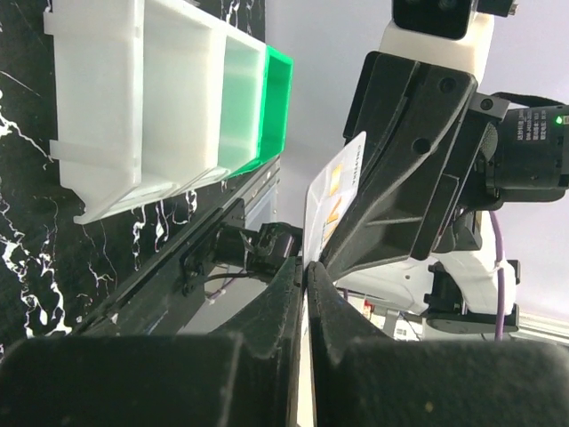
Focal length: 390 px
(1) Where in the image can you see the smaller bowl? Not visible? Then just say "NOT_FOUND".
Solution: NOT_FOUND
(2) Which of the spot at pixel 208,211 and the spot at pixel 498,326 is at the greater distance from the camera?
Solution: the spot at pixel 208,211
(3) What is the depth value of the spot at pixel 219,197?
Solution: approximately 61.8 cm
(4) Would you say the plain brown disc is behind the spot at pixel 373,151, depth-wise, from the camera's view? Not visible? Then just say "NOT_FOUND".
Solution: NOT_FOUND
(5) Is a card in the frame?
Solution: yep
